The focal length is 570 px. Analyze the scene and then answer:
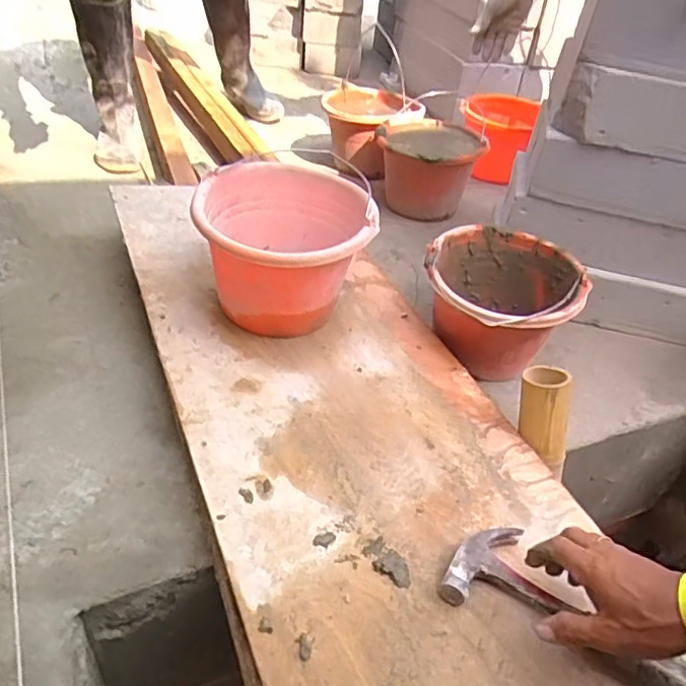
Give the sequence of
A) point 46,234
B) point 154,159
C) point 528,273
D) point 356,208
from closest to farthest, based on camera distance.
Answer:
point 356,208, point 528,273, point 46,234, point 154,159

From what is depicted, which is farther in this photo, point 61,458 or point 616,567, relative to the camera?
point 61,458

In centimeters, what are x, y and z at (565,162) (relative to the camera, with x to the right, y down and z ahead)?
(33.5, -27.1, 86.4)

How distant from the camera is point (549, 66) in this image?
1.68m

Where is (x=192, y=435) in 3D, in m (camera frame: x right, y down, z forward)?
(-0.163, 0.100, 0.621)

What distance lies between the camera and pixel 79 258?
103.6 centimetres

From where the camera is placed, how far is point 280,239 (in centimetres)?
86.3

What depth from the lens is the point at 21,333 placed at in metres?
0.85

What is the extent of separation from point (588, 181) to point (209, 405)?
65.0cm

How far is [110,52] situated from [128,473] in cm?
108.6

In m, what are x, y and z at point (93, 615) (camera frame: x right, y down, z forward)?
(-0.250, 0.274, 0.577)

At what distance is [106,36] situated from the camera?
1301 mm

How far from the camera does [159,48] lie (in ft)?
6.18

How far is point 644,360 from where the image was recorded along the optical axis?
95.8 centimetres

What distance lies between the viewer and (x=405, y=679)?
1.523ft

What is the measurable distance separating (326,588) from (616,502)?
0.69 m

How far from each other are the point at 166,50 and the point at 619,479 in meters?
1.81

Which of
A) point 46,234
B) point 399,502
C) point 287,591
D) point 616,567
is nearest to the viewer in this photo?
point 616,567

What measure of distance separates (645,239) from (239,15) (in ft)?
4.16

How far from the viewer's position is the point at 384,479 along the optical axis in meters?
0.61

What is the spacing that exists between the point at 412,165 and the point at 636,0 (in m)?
0.51

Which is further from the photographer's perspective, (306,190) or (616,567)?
(306,190)

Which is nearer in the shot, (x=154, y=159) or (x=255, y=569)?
(x=255, y=569)
